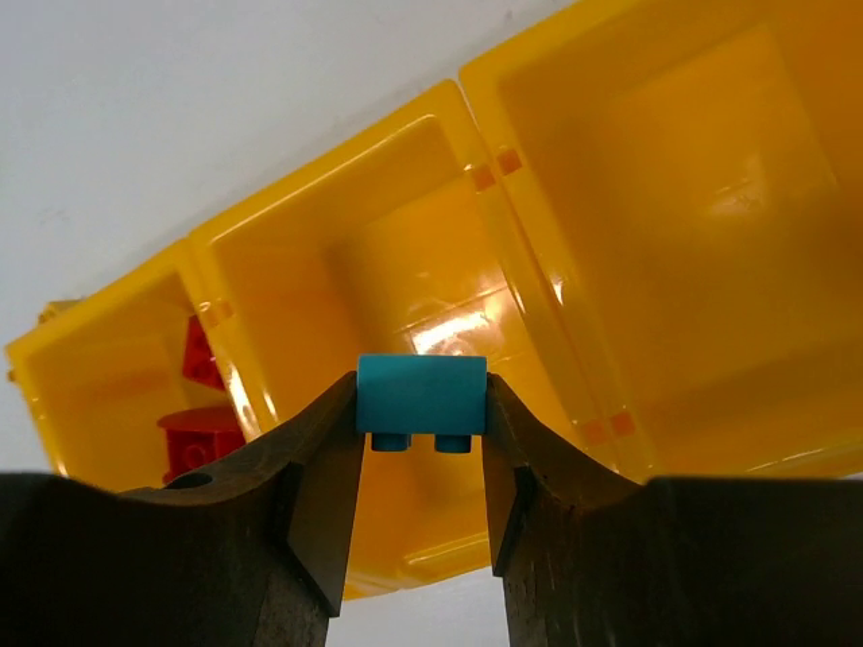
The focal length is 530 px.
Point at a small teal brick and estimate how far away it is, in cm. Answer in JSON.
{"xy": [421, 394], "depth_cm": 13.3}
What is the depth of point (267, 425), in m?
0.203
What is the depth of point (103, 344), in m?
0.263
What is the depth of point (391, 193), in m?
0.228
